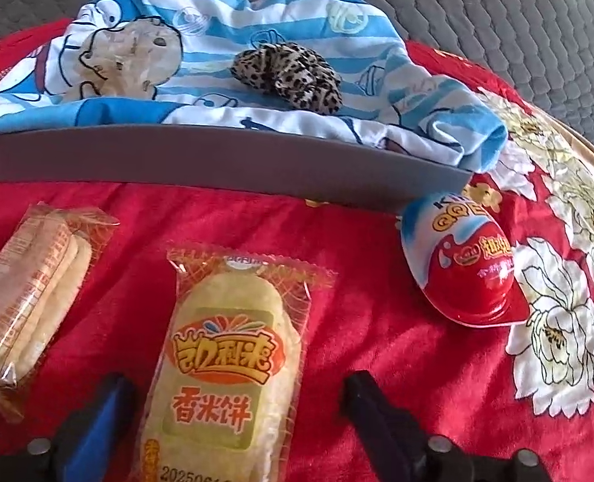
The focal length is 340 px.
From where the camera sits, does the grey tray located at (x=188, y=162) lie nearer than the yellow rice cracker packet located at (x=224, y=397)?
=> nope
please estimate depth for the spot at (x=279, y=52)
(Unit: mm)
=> 201 millimetres
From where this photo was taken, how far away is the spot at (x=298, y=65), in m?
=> 0.192 metres
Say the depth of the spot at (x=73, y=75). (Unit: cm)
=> 21.5 centimetres
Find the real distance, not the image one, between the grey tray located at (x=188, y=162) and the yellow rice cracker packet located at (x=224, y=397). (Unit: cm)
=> 11.5 centimetres
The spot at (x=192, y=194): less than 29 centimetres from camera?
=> yep
